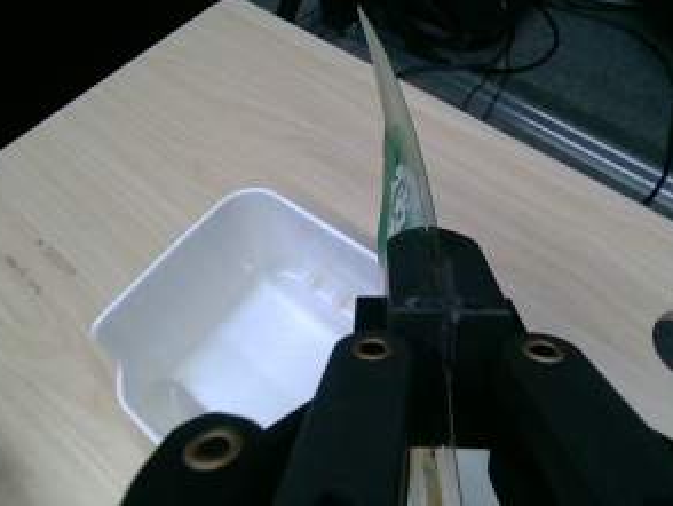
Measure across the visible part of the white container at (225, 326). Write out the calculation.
True size ≈ 15.1 cm
Opposite edges: (137, 424), (332, 229)
Size in the image = √((332 − 137)² + (424 − 229)²) = 276 px
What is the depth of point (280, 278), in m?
0.359
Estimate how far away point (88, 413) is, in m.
0.324
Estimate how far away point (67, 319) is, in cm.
36.0
